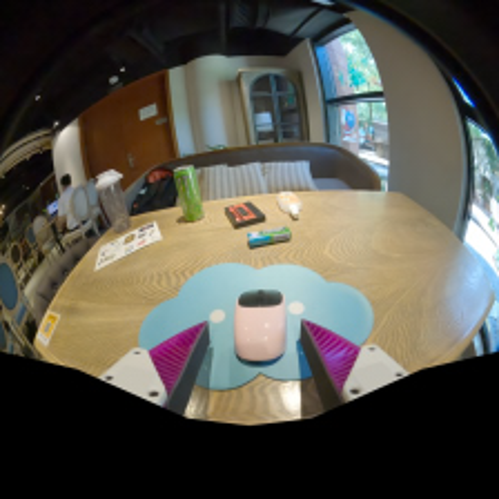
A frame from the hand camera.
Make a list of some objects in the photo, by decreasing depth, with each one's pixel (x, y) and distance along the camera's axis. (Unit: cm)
- brown leather sofa: [326, 161]; 131.7 cm
- striped pillow: [248, 179]; 122.3 cm
- striped pillow: [217, 181]; 122.3 cm
- striped pillow: [292, 174]; 119.9 cm
- white sticker sheet: [145, 235]; 49.0 cm
- white plastic bottle: [288, 201]; 48.9 cm
- clear plastic cup: [108, 186]; 45.4 cm
- green can: [186, 179]; 44.7 cm
- blue cloud-shaped mat: [212, 292]; 28.1 cm
- pink computer mouse: [259, 317]; 19.9 cm

